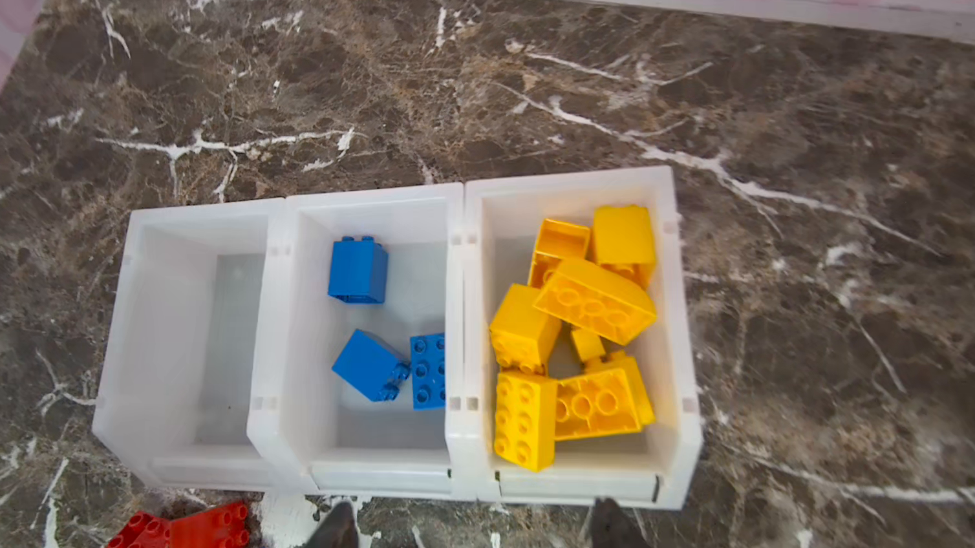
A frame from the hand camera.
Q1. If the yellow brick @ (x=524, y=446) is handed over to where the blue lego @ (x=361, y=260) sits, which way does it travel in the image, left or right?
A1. left

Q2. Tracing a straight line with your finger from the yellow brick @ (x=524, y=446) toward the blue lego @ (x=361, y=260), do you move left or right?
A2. left

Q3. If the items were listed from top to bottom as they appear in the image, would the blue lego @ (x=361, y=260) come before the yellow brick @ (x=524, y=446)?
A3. yes

